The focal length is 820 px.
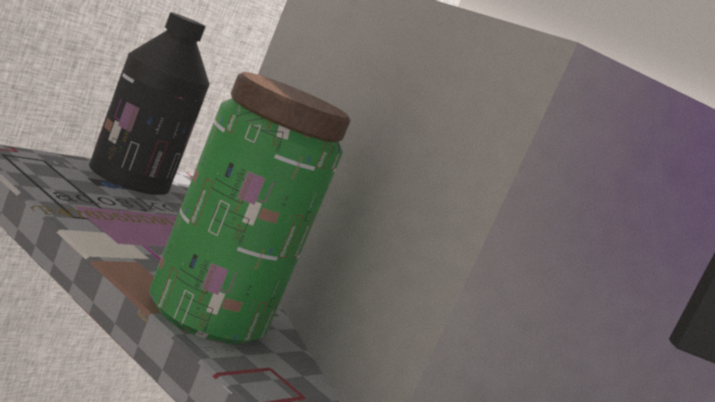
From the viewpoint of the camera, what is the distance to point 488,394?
41.1cm

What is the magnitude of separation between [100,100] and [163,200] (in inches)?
18.88

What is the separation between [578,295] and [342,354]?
0.442 feet

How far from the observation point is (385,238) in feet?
1.497

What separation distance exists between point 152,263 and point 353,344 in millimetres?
155

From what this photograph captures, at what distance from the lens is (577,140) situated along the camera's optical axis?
0.377 meters

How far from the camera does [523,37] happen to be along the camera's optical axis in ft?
1.296

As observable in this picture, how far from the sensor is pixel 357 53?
1.819 feet

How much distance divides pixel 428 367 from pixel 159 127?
34.8 centimetres

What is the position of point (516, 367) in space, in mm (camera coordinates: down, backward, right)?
(83, -412, 80)

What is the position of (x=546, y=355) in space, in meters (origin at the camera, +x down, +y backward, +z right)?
(0.078, -0.416, 0.095)

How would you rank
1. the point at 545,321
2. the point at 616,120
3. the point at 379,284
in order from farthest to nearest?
1. the point at 379,284
2. the point at 545,321
3. the point at 616,120

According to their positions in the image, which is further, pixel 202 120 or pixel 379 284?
pixel 202 120

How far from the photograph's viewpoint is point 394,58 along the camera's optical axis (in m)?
0.506

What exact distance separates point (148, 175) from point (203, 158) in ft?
0.742

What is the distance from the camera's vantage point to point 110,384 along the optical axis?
1332 mm

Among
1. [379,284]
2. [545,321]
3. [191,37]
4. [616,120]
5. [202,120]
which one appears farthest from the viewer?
[202,120]

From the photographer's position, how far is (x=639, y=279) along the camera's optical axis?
0.421m

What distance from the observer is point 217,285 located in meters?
0.443

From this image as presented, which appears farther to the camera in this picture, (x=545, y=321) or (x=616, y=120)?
(x=545, y=321)

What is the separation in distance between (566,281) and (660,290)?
6.1cm

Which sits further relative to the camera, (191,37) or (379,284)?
(191,37)

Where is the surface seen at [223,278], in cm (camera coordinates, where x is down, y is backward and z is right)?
(4.2, -44.2, -7.2)
